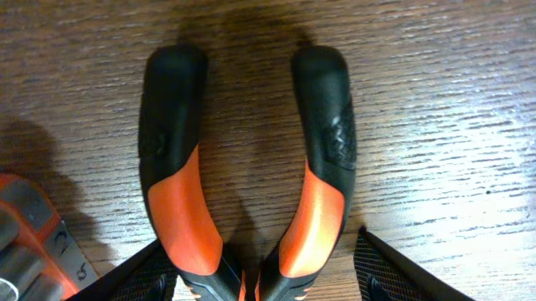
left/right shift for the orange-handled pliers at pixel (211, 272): left 1.6 cm
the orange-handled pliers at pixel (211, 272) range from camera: 8.0 cm
